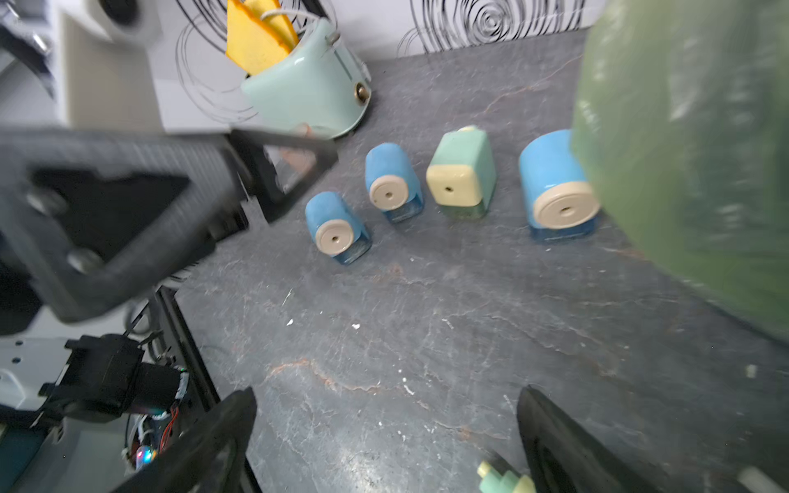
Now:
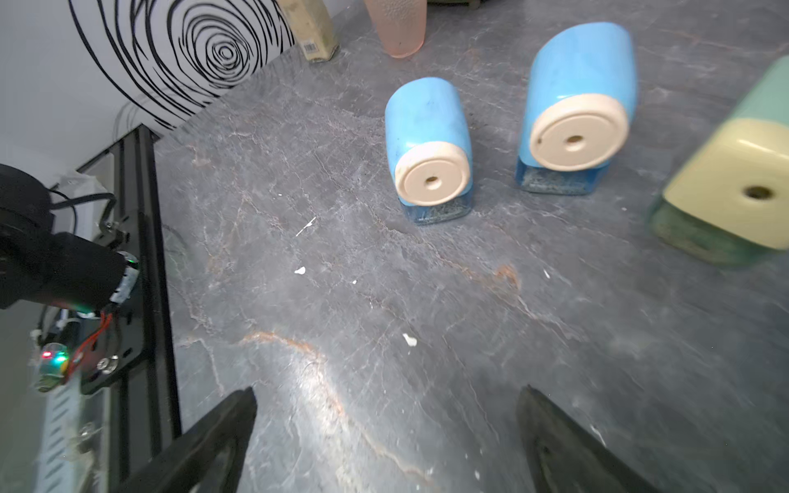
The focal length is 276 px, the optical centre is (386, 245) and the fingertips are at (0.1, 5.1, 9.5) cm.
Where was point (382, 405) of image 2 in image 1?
[349, 366]
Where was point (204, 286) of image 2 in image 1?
[234, 362]
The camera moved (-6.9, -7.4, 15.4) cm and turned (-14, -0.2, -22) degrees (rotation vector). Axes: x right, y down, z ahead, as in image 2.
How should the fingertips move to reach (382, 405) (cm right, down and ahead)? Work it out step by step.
Same point in image 1: (349, 366)
Lens distortion: small
Corrected for the turn = (349, 366) rotated by (14, 0.2, 22) degrees = (325, 273)
Parallax in y = 273 − 405 = -132 px
Pixels from centre = 273 − 245 = 28 px
Depth = (focal length × move down − pixels from centre × move ahead) / parallax = (276 × (-7.4) − 28 × 15.4) / (-132) = (-2042.4 − 431.2) / (-132) = -2473.6 / (-132) = 18.7 cm
Right of the camera ≈ -0.2 cm
Down from the camera ≈ 10.1 cm
From the fingertips = (right, down, depth) − fingertips = (-0.2, 10.1, 18.7) − (0.1, 5.1, 9.5) = (-0.3, 5.0, 9.2) cm
If I closed now, would that point be between the fingertips? no
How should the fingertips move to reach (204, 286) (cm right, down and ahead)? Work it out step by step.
Same point in image 1: (234, 362)
Lens distortion: small, but non-square pixels can throw off triangulation
Depth by eye ≈ 27.7 cm
Right of the camera ≈ -18.3 cm
Down from the camera ≈ 3.8 cm
From the fingertips = (right, down, depth) − fingertips = (-18.3, 3.8, 27.7) − (0.1, 5.1, 9.5) = (-18.4, -1.3, 18.2) cm
If I closed now, would that point be between the fingertips? no
